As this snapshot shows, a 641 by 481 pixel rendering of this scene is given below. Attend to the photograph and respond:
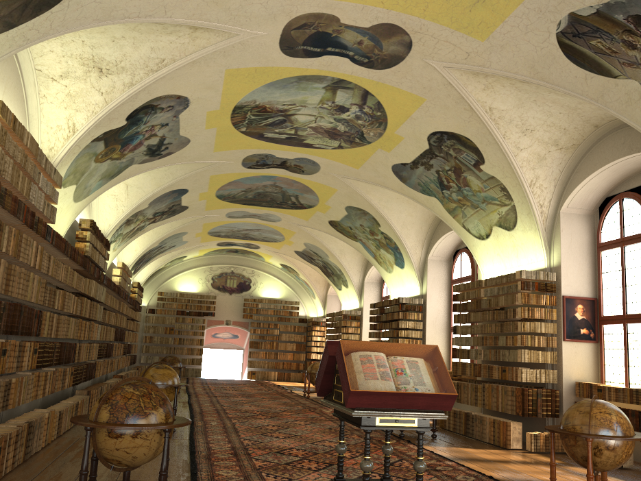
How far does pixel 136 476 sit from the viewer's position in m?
8.39

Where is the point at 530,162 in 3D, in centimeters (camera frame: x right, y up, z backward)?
(460, 171, -1327)

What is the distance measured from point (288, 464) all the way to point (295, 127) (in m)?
8.87

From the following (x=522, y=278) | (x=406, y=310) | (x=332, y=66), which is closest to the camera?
(x=332, y=66)

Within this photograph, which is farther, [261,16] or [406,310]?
[406,310]

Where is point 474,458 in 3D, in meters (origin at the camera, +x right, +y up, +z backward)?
(2.91, -4.11, -11.41)

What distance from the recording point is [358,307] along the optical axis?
29.2 m

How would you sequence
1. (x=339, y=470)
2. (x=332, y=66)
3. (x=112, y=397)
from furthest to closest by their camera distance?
1. (x=332, y=66)
2. (x=339, y=470)
3. (x=112, y=397)

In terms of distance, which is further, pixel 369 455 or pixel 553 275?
pixel 553 275

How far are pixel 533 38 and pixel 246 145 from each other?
9.09 metres

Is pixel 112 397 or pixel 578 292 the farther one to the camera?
pixel 578 292

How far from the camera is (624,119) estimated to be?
33.2 feet

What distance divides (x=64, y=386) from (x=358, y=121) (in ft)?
30.1

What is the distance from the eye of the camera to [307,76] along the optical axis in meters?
12.8

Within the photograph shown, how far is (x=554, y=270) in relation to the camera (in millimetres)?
13764

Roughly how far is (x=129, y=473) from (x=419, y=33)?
327 inches

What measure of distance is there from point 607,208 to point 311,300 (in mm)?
26184

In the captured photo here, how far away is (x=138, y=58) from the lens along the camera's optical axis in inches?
430

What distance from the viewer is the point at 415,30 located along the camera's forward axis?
1061 cm

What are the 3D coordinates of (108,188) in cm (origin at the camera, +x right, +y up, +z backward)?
(-542, 134, -1564)

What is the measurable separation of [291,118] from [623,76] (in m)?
7.85

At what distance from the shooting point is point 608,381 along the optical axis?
42.5 ft

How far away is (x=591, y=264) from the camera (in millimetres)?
13700
